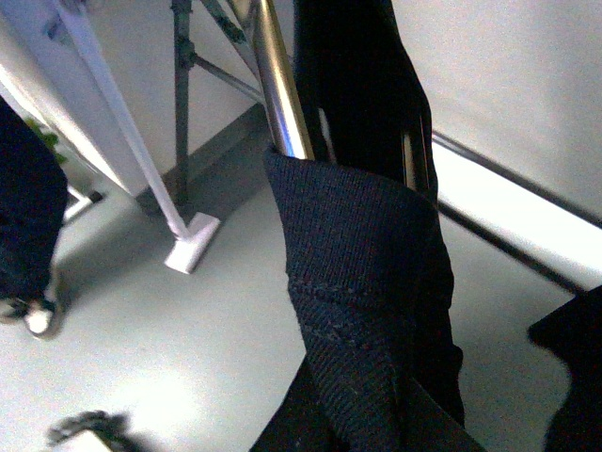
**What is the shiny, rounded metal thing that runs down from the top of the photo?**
It looks like a metal bar or tube.

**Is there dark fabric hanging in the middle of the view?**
Yes, a piece of dark fabric hangs in the middle of the view.

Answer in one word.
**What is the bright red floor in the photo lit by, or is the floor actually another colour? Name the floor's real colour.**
Grey

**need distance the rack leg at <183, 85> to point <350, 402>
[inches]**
My estimate is 45.1 inches.

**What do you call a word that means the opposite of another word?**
An antonym

